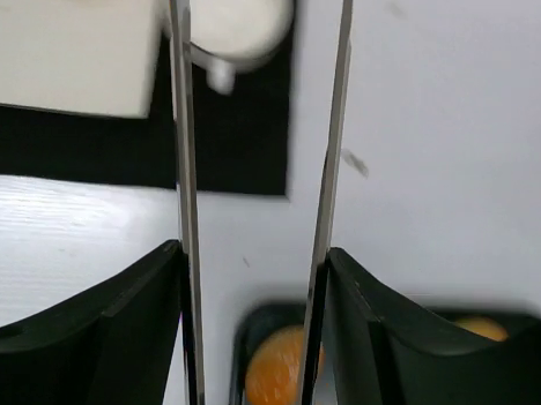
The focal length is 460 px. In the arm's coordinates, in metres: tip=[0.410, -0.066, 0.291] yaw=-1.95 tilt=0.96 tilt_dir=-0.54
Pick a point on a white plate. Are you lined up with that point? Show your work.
White plate: pixel (17, 36)
Where the gripper would land, going straight down: (198, 237)
Offset right in the image ≈ -0.152 m
Offset up in the image ≈ 0.165 m
Image right, in the arm's axes = (cos(yaw), sin(yaw)) = (cos(-1.95), sin(-1.95)) = (-0.370, -0.929)
Image up, in the arm's axes = (-sin(yaw), cos(yaw)) = (0.929, -0.370)
Move = offset right · image right + offset up · image up = -0.152 · (-0.370, -0.929) + 0.165 · (0.929, -0.370) = (0.210, 0.080) m
Target = tip + move = (0.410, -0.066) + (0.210, 0.080) = (0.620, 0.014) m
Length of the move = √(0.210² + 0.080²) = 0.225 m
Lined up (within 0.02 m)? 0.225 ≥ 0.02, so no
